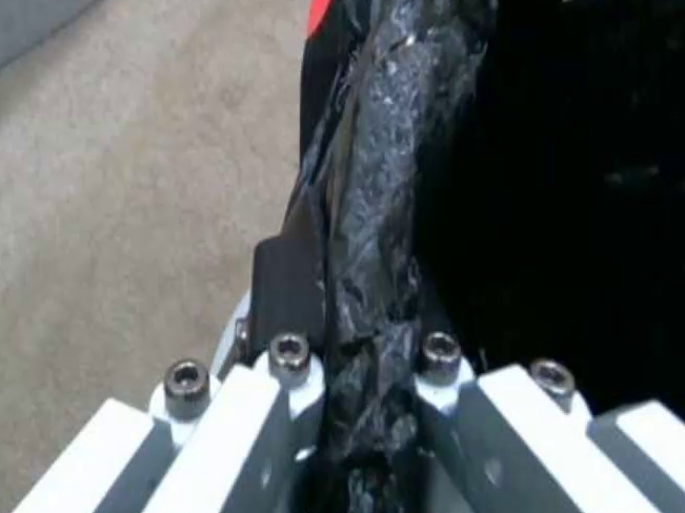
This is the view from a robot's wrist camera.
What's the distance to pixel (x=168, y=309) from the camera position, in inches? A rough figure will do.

Roughly 19 in.

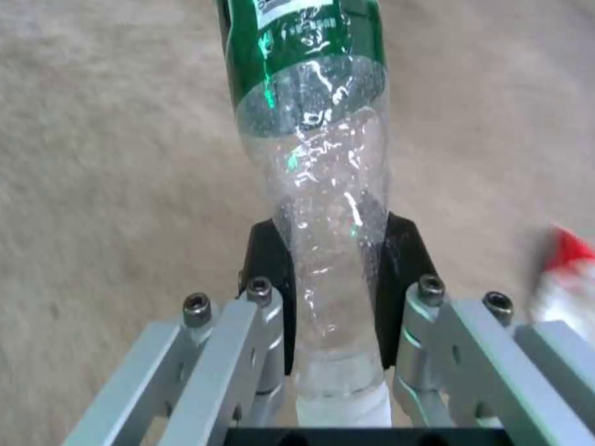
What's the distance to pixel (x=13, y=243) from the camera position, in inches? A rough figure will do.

Roughly 8 in.

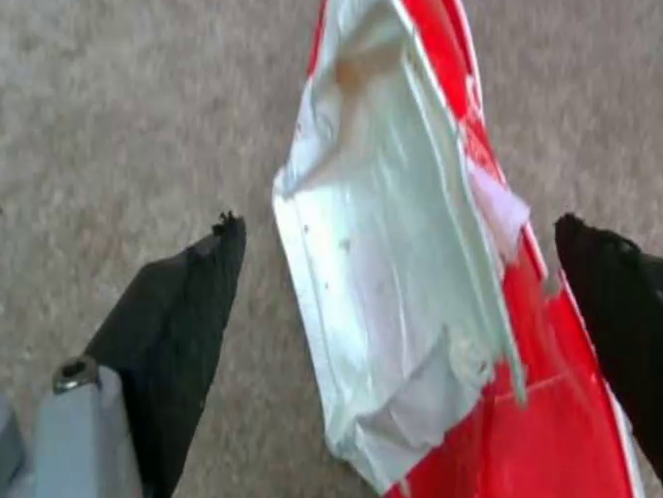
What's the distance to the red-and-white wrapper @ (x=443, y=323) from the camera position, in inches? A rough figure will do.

Roughly 5 in.

